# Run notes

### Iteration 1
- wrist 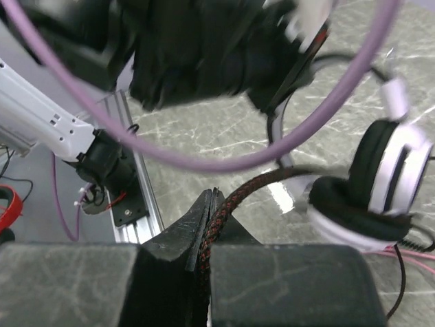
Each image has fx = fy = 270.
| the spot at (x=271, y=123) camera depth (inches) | 10.9 |

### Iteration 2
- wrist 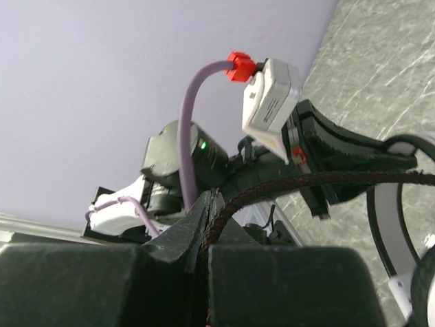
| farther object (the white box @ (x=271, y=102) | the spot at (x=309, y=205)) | spot at (x=309, y=205) |
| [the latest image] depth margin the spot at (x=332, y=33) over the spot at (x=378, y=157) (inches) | 18.6 |
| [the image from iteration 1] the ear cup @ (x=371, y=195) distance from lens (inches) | 9.6 |

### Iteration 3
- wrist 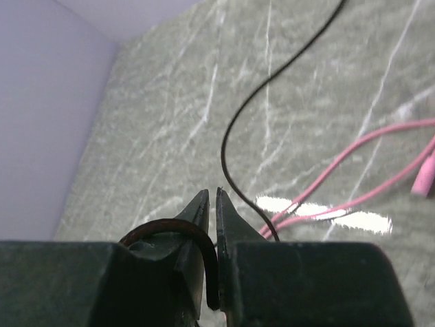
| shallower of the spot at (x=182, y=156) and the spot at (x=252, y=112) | spot at (x=252, y=112) |
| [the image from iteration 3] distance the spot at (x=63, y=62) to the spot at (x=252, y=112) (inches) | 23.8 |
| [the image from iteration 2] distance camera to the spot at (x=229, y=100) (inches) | 31.0 |

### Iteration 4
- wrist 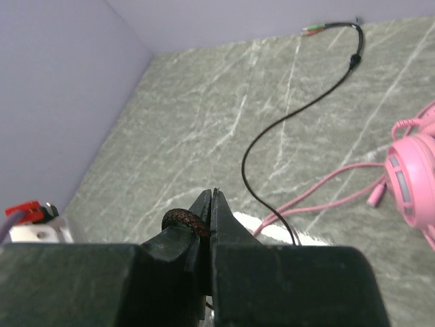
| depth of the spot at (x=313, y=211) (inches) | 15.7 |
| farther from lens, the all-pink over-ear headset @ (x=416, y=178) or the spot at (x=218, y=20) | spot at (x=218, y=20) |

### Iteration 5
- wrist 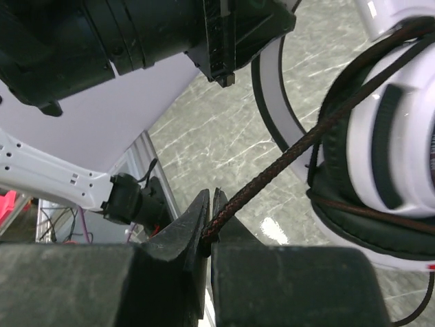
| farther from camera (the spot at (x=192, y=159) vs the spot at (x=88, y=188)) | spot at (x=192, y=159) |
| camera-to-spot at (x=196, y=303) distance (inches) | 2.8 |
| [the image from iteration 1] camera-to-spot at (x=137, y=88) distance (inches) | 7.8 |
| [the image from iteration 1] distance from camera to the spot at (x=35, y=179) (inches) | 26.2 |

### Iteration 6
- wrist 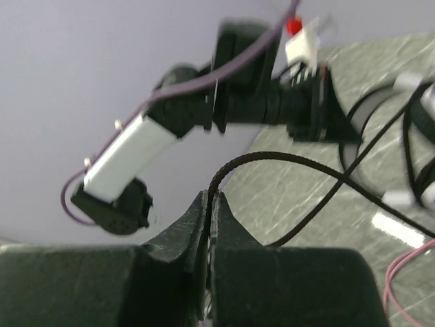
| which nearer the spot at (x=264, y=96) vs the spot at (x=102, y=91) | spot at (x=264, y=96) |
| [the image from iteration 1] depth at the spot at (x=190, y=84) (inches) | 7.4 |
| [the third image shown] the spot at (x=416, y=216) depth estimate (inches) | 8.2 |
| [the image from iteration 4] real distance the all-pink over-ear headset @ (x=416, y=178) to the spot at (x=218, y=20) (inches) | 23.1 |
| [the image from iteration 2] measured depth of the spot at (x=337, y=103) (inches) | 24.5 |
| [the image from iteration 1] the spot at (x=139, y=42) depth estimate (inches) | 6.6 |
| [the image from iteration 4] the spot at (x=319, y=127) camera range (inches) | 17.9 |
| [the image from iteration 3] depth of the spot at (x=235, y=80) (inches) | 15.8 |
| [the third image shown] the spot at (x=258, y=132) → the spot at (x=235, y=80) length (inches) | 4.1 |
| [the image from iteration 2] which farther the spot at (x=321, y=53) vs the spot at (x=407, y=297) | spot at (x=321, y=53) |
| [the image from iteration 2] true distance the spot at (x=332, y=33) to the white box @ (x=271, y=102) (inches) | 26.0 |
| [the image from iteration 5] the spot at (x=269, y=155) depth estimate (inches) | 18.8 |
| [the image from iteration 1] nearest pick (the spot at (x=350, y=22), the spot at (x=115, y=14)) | spot at (x=115, y=14) |
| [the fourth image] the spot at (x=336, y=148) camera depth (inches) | 16.6 |
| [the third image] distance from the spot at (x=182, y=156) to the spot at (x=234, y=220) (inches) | 13.5 |
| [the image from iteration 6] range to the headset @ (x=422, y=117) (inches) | 10.1 |
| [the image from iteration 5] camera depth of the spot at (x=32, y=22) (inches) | 4.9 |
